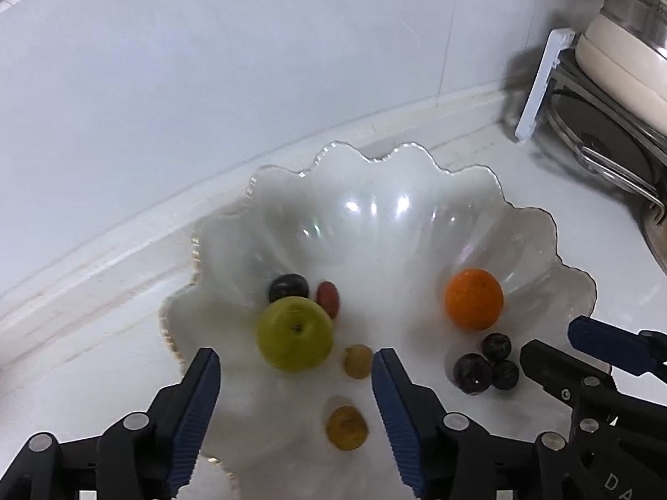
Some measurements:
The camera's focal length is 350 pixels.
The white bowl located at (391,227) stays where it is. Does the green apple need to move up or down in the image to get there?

up

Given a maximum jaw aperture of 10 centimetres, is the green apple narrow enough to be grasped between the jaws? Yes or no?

Yes.

